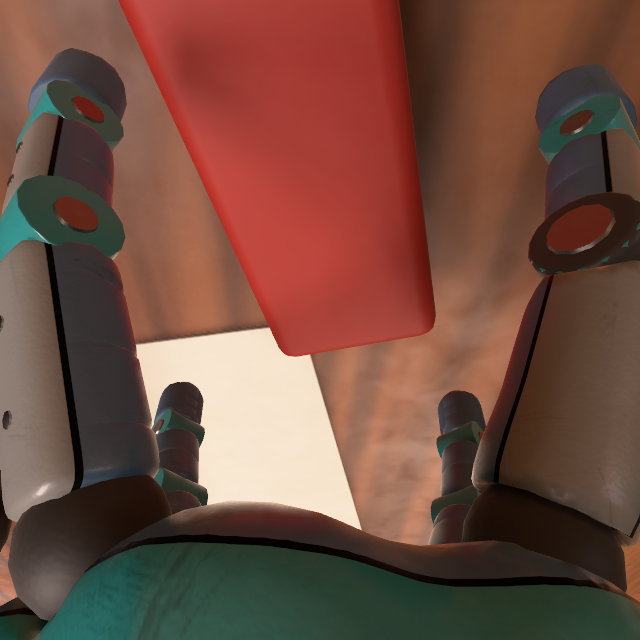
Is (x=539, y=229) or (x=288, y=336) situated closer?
(x=539, y=229)

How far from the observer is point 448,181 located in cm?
17.7

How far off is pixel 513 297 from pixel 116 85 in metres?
0.195

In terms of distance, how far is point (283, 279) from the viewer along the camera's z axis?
15.7 centimetres

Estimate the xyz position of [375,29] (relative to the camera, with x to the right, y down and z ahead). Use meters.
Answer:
(0.014, -0.073, 0.106)

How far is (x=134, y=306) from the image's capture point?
0.226m

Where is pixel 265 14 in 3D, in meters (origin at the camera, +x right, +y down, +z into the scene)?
(-0.014, -0.076, 0.105)

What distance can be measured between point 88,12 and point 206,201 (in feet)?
0.240

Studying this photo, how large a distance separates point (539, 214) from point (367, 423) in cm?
16.9

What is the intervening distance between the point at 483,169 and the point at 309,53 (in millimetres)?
95

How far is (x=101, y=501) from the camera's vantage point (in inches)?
1.70

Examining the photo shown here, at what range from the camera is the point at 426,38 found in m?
0.144

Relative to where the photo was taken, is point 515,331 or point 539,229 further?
point 515,331

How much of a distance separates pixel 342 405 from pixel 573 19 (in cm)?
21.9

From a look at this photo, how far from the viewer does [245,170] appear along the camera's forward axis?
13.0 centimetres

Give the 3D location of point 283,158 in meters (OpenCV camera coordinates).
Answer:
(-0.011, -0.049, 0.128)

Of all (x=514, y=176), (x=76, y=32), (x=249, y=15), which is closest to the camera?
(x=249, y=15)

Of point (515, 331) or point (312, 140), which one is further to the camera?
point (515, 331)

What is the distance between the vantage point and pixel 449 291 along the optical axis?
0.214 meters

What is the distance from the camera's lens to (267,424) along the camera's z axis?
28.8 cm

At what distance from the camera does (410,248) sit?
0.147 m

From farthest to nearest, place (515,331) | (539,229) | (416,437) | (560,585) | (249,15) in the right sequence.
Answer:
(416,437) > (515,331) > (249,15) > (539,229) > (560,585)

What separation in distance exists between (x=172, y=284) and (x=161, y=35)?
0.126 m
